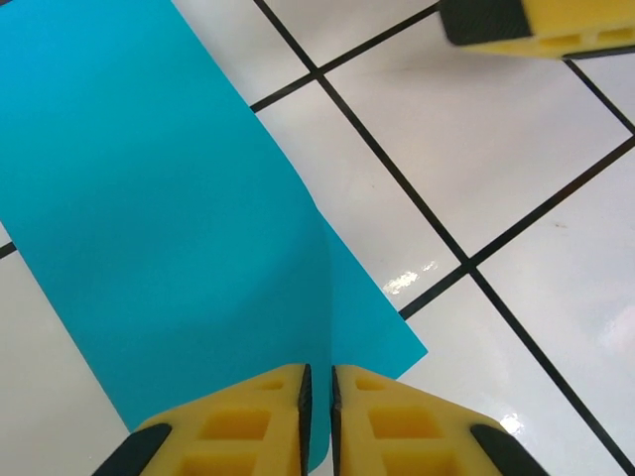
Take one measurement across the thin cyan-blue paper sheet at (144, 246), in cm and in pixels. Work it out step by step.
True size ≈ 9.8 cm
Opposite edges: (56, 310), (278, 149)
Size in pixels = √((278 − 56)² + (310 − 149)²) = 274 px
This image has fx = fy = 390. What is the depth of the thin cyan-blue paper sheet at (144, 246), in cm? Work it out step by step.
Distance = focal length × true size / size in pixels = 390 × 9.8 / 274 = 13.9 cm
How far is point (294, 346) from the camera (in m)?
0.136
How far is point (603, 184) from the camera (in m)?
0.160
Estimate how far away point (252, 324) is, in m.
0.137
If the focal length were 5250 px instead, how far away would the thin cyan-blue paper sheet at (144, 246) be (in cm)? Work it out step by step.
Distance = focal length × true size / size in pixels = 5250 × 9.8 / 274 = 187.8 cm
